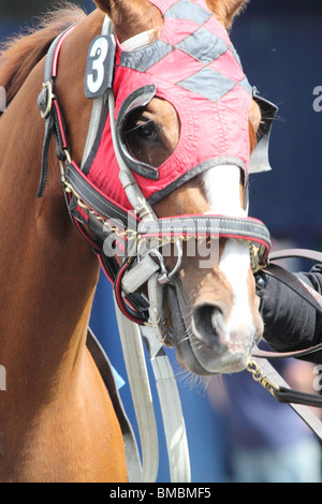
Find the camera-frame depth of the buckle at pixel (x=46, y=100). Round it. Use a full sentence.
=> The distance between the lens and the buckle at pixel (x=46, y=100) is 1.6 m.
